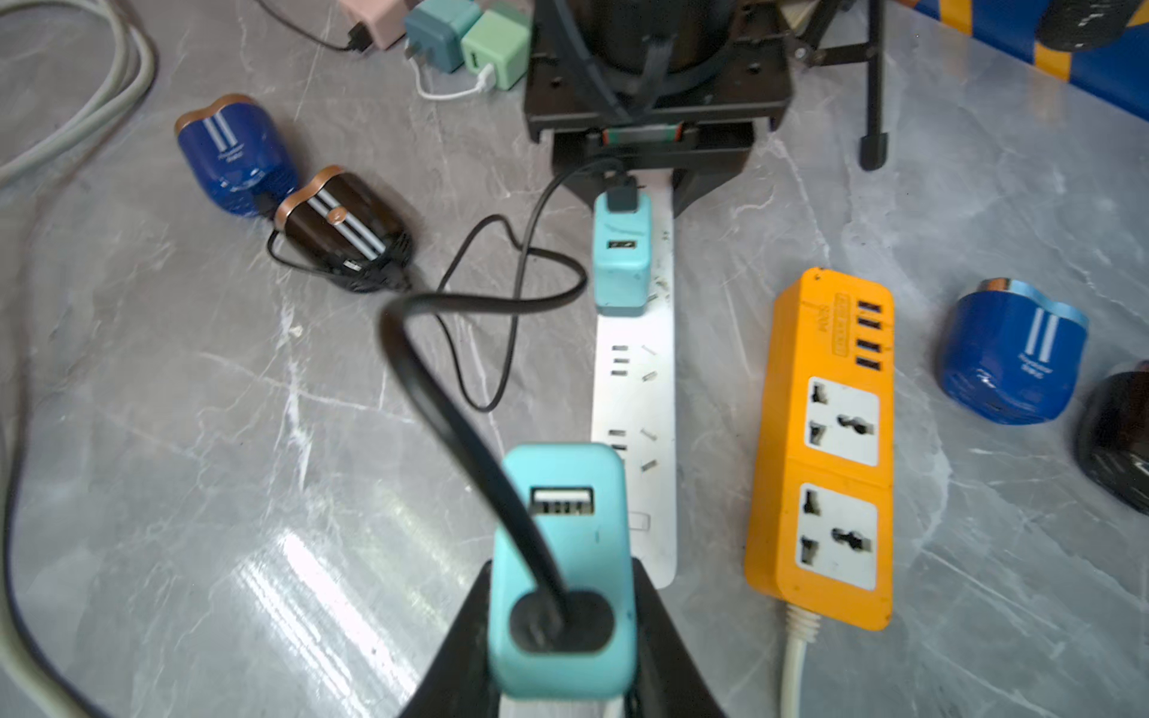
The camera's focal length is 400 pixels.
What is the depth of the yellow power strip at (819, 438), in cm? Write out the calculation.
True span ~ 15.7 cm
Opposite edges: (818, 613), (821, 269)
Span in the image = sqrt((821 - 818)**2 + (613 - 269)**2) = 344 px
Distance = focal length * true span / span in the image = 400 * 15.7 / 344 = 18.3 cm
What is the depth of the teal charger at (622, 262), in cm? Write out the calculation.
True span ~ 4.8 cm
Opposite edges: (622, 211), (622, 315)
Span in the image = 315 - 211 = 104 px
Distance = focal length * true span / span in the image = 400 * 4.8 / 104 = 18.5 cm
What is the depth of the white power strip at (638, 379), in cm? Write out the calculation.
True span ~ 4.1 cm
Opposite edges: (594, 380), (674, 379)
Span in the image = sqrt((674 - 594)**2 + (380 - 379)**2) = 80 px
Distance = focal length * true span / span in the image = 400 * 4.1 / 80 = 20.5 cm
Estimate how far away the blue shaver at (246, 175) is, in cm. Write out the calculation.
True span ~ 8.0 cm
Opposite edges: (211, 104), (267, 216)
Span in the image = sqrt((267 - 211)**2 + (216 - 104)**2) = 125 px
Distance = focal length * true span / span in the image = 400 * 8.0 / 125 = 25.6 cm
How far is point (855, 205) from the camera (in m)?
0.274
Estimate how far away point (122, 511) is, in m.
0.206
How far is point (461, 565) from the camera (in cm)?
19.9
